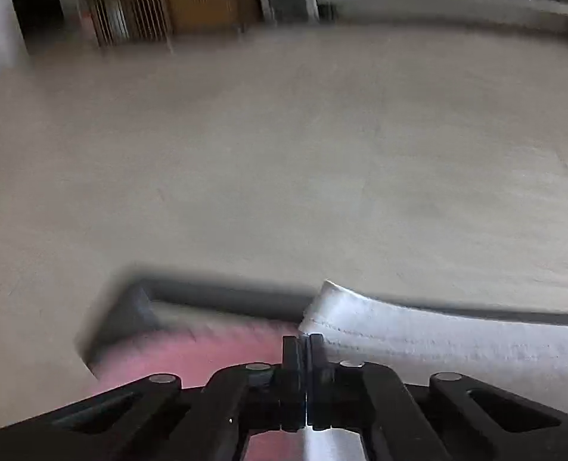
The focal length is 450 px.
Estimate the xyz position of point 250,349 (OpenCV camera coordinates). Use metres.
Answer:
(-0.015, 0.050, 0.183)

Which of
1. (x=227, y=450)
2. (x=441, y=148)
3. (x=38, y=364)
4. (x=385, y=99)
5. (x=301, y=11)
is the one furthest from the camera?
(x=301, y=11)

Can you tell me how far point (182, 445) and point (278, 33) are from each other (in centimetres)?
185.8

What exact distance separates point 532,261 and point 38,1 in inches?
144.23

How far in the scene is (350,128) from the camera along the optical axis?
1057mm

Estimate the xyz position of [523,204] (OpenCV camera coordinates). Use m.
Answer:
(0.464, -0.053, 0.776)

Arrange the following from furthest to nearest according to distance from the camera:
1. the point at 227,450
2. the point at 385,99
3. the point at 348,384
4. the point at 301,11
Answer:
the point at 301,11
the point at 385,99
the point at 348,384
the point at 227,450

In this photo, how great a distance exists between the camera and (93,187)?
101.9 centimetres

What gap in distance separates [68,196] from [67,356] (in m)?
0.499

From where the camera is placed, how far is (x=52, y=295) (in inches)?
29.59

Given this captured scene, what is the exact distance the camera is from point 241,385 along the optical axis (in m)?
0.094

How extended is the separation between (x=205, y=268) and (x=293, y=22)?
4.637 feet

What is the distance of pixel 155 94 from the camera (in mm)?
1405

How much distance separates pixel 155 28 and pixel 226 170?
1202 millimetres

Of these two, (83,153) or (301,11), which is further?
(301,11)

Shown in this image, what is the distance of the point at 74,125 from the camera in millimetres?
1333

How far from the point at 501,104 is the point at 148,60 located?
1363 mm

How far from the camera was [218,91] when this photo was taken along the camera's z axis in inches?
52.61

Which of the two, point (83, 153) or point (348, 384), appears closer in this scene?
point (348, 384)

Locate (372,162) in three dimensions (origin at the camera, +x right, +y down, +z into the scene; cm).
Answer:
(18.9, -14.8, 94.0)

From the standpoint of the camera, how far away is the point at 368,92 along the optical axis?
3.958ft

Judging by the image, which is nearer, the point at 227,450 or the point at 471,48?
the point at 227,450

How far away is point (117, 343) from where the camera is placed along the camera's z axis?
0.210 metres
